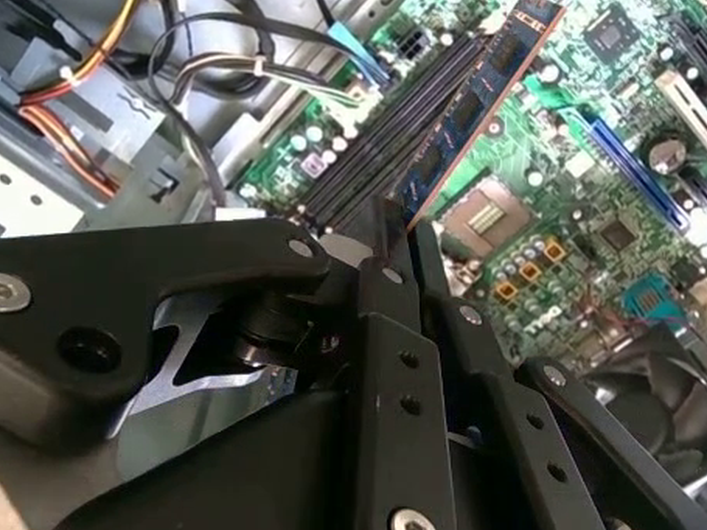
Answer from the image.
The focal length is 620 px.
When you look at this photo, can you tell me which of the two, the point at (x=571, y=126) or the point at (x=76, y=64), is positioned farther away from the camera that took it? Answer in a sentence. Of the point at (x=571, y=126) and the point at (x=76, y=64), the one sitting further away is the point at (x=571, y=126).
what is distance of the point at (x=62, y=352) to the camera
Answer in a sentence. In camera coordinates, the point at (x=62, y=352) has a depth of 6.9 cm.
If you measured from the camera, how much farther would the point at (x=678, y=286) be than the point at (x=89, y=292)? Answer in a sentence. The point at (x=678, y=286) sits deeper in the scene than the point at (x=89, y=292), by 29.4 cm.
